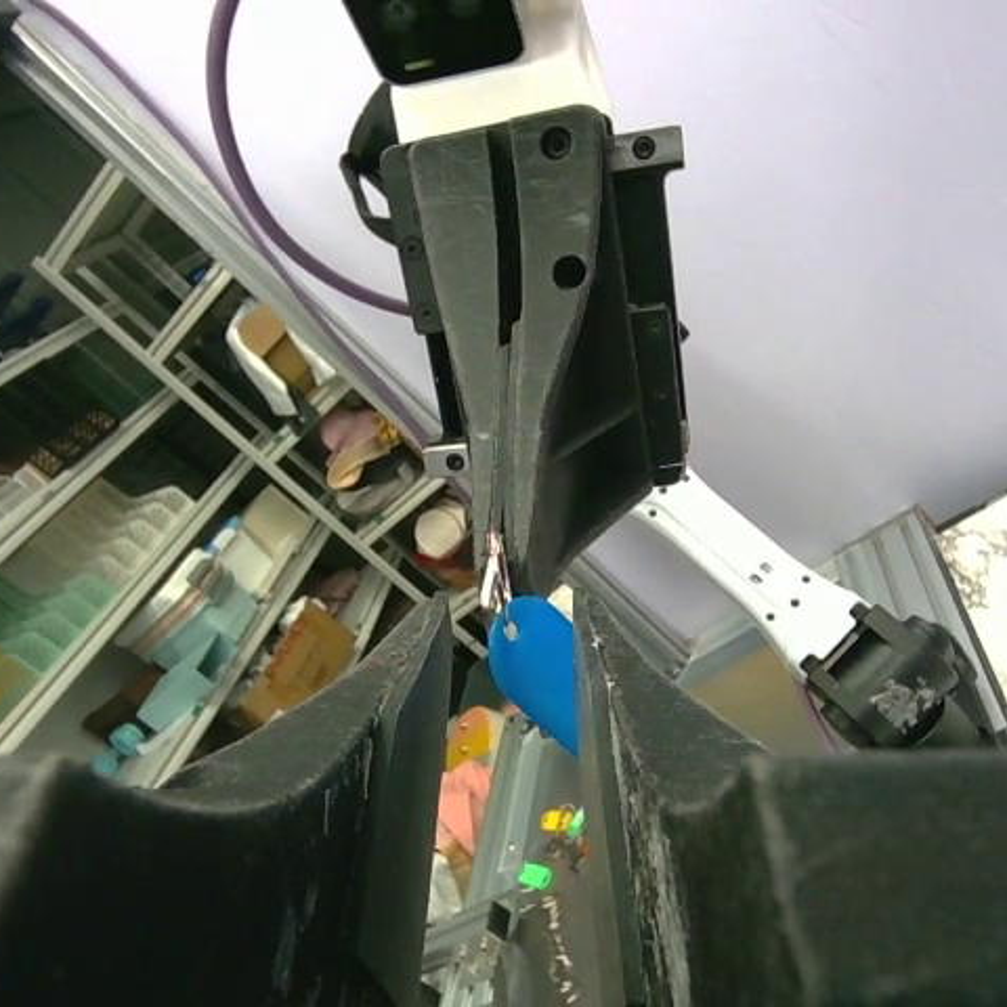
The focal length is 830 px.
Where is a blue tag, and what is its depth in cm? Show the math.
Position in the image: (546, 670)
Endpoints: (530, 596), (533, 722)
Size in the image = √((533 − 530)² + (722 − 596)²) = 126 px
Real size ≈ 2.4 cm
Distance from the camera = focal length × real size / size in the image = 830 × 2.4 / 126 = 15.8 cm
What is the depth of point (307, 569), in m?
2.663
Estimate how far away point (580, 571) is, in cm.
88.2
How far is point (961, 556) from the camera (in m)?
0.721
